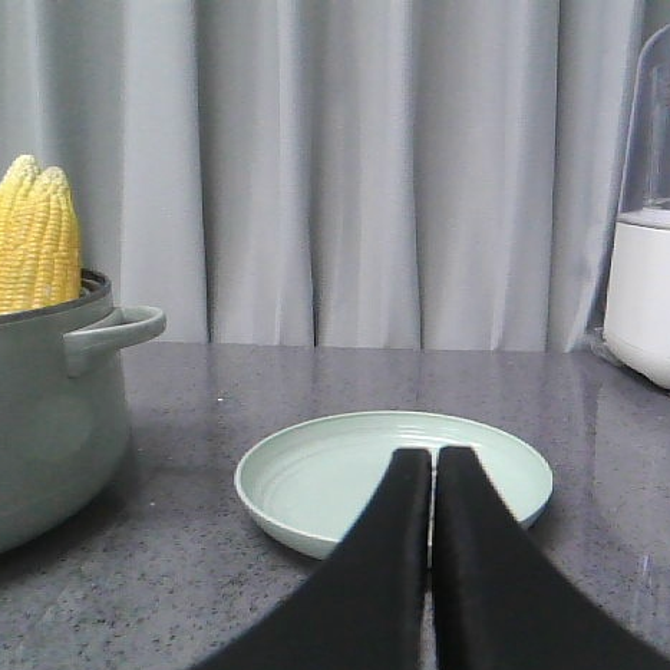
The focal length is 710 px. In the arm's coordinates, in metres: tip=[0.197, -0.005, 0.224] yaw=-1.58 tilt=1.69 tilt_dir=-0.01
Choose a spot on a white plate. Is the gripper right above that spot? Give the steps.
White plate: pixel (310, 477)
Where the gripper would land: below the image
Error right in the image ≈ -0.074 m
Error up in the image ≈ 0.326 m
Image right, in the arm's axes = (cos(yaw), sin(yaw)) = (cos(-1.58), sin(-1.58)) = (-0.009, -1.000)
Image up, in the arm's axes = (-sin(yaw), cos(yaw)) = (1.000, -0.009)
Move = error right × image right + error up × image up = -0.074 × (-0.009, -1.000) + 0.326 × (1.000, -0.009) = (0.327, 0.071) m
New position = tip + move = (0.197, -0.005) + (0.327, 0.071) = (0.524, 0.066) m
Length of the move = √(0.327² + 0.071²) = 0.335 m
Lined up (within 0.02 m)? 0.335 ≥ 0.02, so no
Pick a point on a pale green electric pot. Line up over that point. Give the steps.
Pale green electric pot: pixel (52, 405)
Where the gripper would land: below the image
Error right in the image ≈ -0.193 m
Error up in the image ≈ 0.243 m
Image right, in the arm's axes = (cos(yaw), sin(yaw)) = (cos(-1.58), sin(-1.58)) = (-0.009, -1.000)
Image up, in the arm's axes = (-sin(yaw), cos(yaw)) = (1.000, -0.009)
Move = error right × image right + error up × image up = -0.193 × (-0.009, -1.000) + 0.243 × (1.000, -0.009) = (0.245, 0.191) m
New position = tip + move = (0.197, -0.005) + (0.245, 0.191) = (0.442, 0.186) m
Length of the move = √(0.245² + 0.191²) = 0.311 m
Lined up to begin with (within 0.02 m)? 0.311 ≥ 0.02, so no
